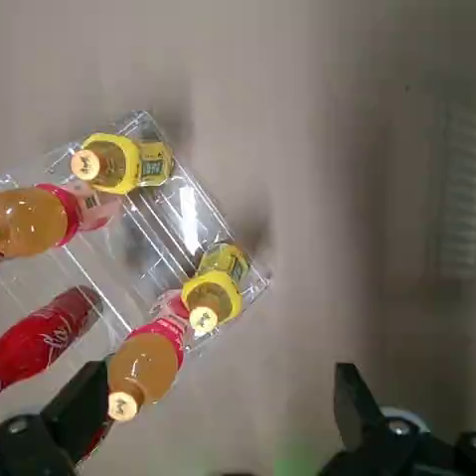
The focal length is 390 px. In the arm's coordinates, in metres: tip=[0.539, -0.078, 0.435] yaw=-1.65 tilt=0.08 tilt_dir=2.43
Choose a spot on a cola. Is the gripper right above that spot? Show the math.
Cola: at (29, 347)
Spot straight below the gripper: (257, 221)
Error right in the picture ≈ -0.192 m
Error up in the picture ≈ -0.074 m
Picture right, in the arm's axes = (cos(yaw), sin(yaw)) = (cos(-1.65), sin(-1.65)) = (-0.079, -0.997)
Picture up, in the arm's axes = (-sin(yaw), cos(yaw)) = (0.997, -0.079)
Move = error right × picture right + error up × picture up = -0.192 × (-0.079, -0.997) + (-0.074) × (0.997, -0.079) = (-0.059, 0.197) m
Goal = tip + move = (0.539, -0.078) + (-0.059, 0.197) = (0.480, 0.119) m
Length of the move = √((-0.059)² + 0.197²) = 0.206 m
Lined up (within 0.02 m)? 0.206 ≥ 0.02, so no
